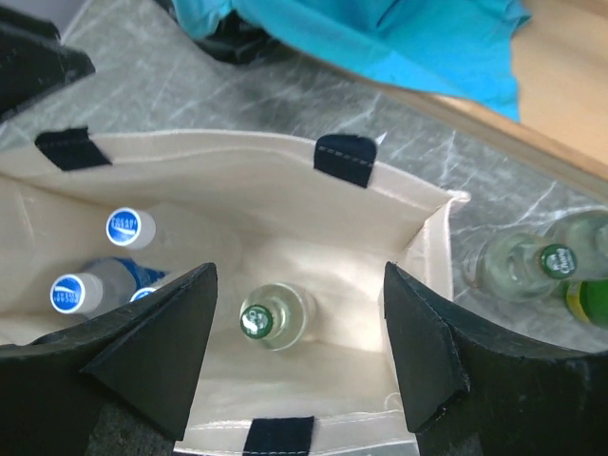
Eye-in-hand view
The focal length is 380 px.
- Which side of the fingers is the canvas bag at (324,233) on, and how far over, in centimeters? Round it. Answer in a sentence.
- I need to move sideways to line up with the canvas bag at (324,233), and the move is 2 cm to the right.
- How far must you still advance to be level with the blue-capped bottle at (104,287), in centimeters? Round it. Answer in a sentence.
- Moving straight along its axis, the tool tip reaches the level of the blue-capped bottle at (104,287) after 7 cm.
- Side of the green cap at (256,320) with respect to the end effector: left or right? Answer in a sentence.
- The green cap at (256,320) is positioned to the gripper's left.
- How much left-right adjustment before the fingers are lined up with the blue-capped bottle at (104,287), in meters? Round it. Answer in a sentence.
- The lateral shift required before the jaws line up with the blue-capped bottle at (104,287) is 0.17 m to the left.
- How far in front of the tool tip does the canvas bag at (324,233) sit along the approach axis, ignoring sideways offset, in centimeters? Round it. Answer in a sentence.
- For the fingertips to be even with the canvas bag at (324,233), the arm must advance 19 cm.
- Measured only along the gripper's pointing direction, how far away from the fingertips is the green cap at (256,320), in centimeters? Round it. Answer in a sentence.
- The forward offset of the green cap at (256,320) from the gripper's fingertips along the gripper's axis is 5 cm.
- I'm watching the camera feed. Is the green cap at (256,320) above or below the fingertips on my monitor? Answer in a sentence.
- In the photo, the green cap at (256,320) is below the fingertips.
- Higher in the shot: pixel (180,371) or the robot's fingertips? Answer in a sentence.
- The robot's fingertips are higher in the shot.
